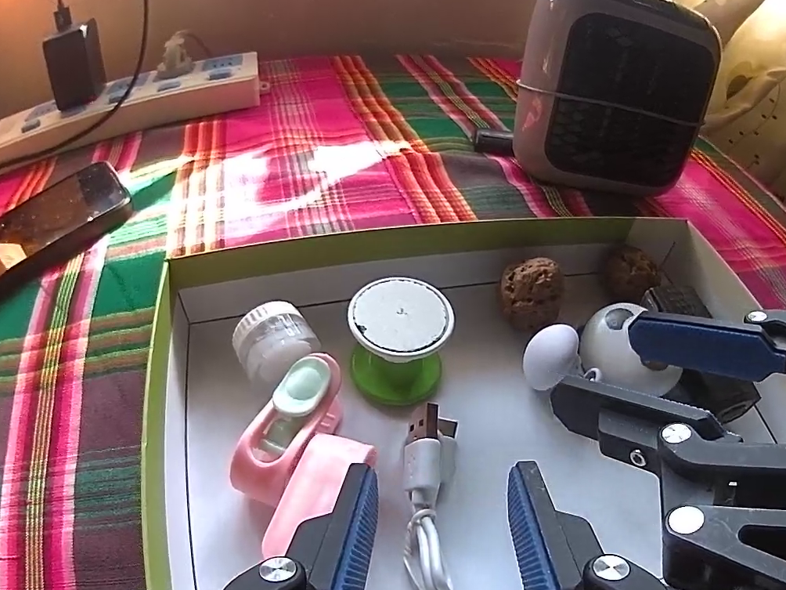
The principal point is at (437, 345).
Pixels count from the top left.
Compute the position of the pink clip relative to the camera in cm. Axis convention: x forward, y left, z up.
[13.6, 4.6, -2.1]
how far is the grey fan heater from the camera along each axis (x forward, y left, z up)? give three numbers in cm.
[22.1, -9.7, 14.6]
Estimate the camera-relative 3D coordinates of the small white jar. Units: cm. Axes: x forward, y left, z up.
[14.9, 5.4, 0.4]
